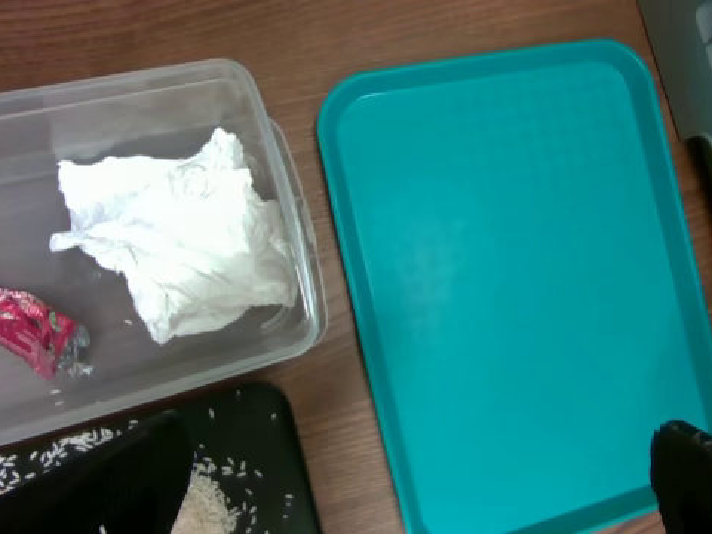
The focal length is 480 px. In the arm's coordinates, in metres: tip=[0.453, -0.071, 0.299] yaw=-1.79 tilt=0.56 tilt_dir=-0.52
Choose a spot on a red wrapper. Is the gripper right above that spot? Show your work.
Red wrapper: at (5, 313)
Going straight down, the gripper lands at: (354, 338)
Gap right in the image ≈ -0.237 m
Gap up in the image ≈ 0.018 m
Image right, in the arm's axes = (cos(yaw), sin(yaw)) = (cos(-1.79), sin(-1.79)) = (-0.217, -0.976)
Image up, in the arm's axes = (-sin(yaw), cos(yaw)) = (0.976, -0.217)
Move = gap right · image right + gap up · image up = -0.237 · (-0.217, -0.976) + 0.018 · (0.976, -0.217) = (0.069, 0.227) m
Goal = tip + move = (0.453, -0.071) + (0.069, 0.227) = (0.522, 0.156) m
Distance to move = √(0.069² + 0.227²) = 0.237 m
Lined up (within 0.02 m)? 0.237 ≥ 0.02, so no
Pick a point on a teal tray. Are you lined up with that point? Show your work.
Teal tray: at (527, 291)
Going straight down, the gripper lands at: (354, 338)
Gap right in the image ≈ 0.147 m
Gap up in the image ≈ 0.040 m
Image right, in the arm's axes = (cos(yaw), sin(yaw)) = (cos(-1.79), sin(-1.79)) = (-0.217, -0.976)
Image up, in the arm's axes = (-sin(yaw), cos(yaw)) = (0.976, -0.217)
Move = gap right · image right + gap up · image up = 0.147 · (-0.217, -0.976) + 0.040 · (0.976, -0.217) = (0.007, -0.152) m
Goal = tip + move = (0.453, -0.071) + (0.007, -0.152) = (0.460, -0.223) m
Distance to move = √(0.007² + (-0.152)²) = 0.152 m
Lined up (within 0.02 m)? 0.152 ≥ 0.02, so no
